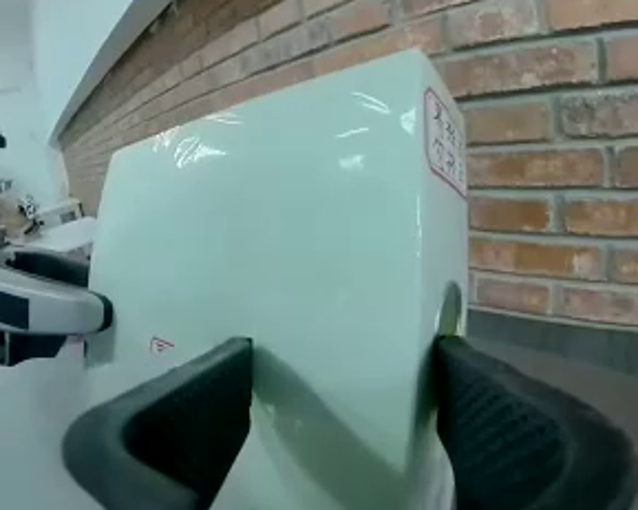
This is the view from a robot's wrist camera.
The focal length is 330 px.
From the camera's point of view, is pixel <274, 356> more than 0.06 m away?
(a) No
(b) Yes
(b) Yes
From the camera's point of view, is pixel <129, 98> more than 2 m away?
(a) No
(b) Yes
(a) No
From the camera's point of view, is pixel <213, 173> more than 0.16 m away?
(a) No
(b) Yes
(a) No
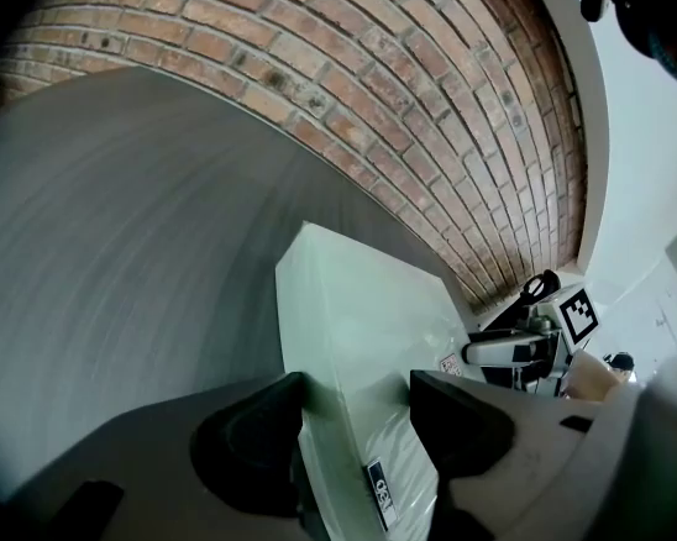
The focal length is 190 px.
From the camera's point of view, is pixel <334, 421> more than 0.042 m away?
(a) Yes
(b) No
(a) Yes
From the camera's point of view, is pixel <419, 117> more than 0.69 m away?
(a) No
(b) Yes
(a) No
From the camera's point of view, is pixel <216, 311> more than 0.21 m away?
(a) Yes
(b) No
(b) No
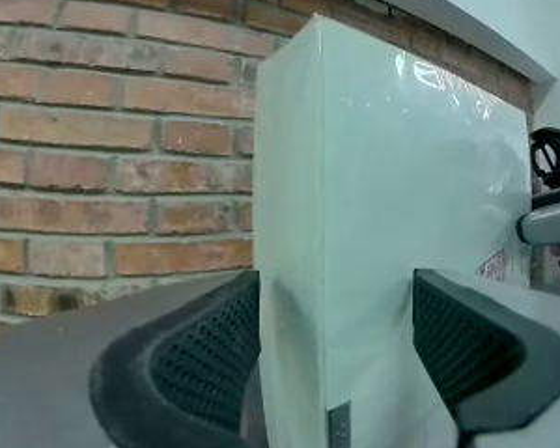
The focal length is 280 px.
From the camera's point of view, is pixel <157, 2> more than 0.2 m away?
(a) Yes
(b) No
(a) Yes
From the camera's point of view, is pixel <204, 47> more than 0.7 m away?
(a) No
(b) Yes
(a) No
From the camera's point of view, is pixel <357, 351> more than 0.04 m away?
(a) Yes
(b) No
(a) Yes
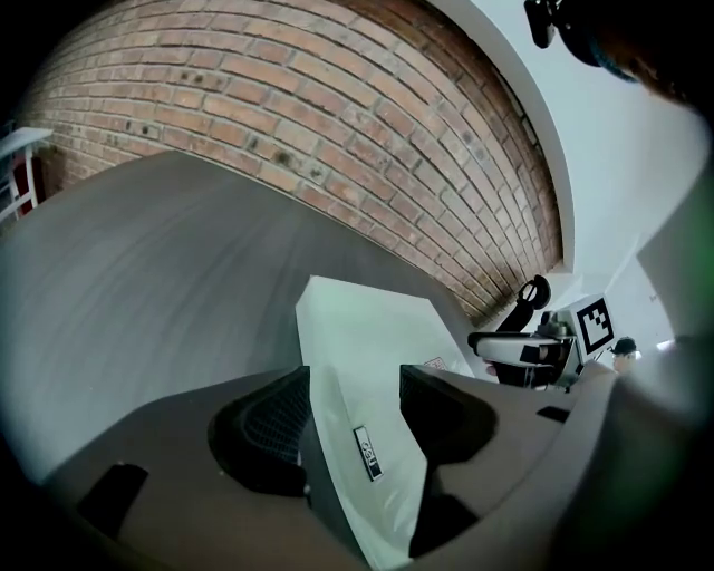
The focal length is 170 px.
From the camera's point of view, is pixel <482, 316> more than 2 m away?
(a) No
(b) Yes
(a) No
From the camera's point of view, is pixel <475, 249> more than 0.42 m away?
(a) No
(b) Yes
(b) Yes
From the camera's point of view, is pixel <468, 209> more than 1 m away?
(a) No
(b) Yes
(a) No
